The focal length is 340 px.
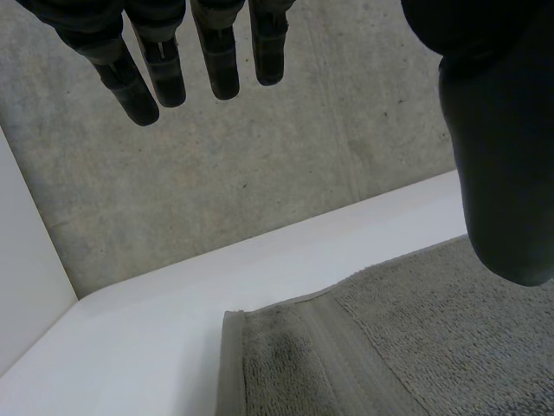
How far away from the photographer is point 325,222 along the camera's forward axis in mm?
612

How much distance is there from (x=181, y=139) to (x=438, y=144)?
0.511 metres

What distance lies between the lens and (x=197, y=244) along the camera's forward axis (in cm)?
65.0

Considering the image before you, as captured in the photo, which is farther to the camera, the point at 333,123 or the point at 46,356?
the point at 333,123

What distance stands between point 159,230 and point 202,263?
0.369 feet

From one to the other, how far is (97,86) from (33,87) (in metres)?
0.102

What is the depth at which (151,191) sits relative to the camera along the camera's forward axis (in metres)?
0.622

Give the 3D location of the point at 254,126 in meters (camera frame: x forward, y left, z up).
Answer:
(0.632, 0.044, 0.156)

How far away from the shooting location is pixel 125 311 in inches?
18.50

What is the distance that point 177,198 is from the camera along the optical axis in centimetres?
63.1

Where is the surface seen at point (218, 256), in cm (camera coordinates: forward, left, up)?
(59.9, 10.4, -8.1)

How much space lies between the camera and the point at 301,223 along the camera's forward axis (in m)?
0.656

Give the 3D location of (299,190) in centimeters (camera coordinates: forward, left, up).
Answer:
(66.4, -4.1, 4.0)

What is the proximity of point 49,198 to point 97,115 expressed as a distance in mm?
169

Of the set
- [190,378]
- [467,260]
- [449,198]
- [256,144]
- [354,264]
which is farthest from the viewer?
[256,144]

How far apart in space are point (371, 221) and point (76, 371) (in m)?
0.430

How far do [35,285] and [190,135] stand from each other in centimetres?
34.3

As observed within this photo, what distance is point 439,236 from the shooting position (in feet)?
1.323

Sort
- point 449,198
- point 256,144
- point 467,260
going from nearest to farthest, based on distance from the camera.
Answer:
point 467,260 < point 449,198 < point 256,144

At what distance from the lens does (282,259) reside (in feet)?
1.605

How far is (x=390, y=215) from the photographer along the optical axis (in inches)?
21.15

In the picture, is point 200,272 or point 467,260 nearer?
point 467,260

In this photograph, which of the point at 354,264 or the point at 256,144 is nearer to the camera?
the point at 354,264
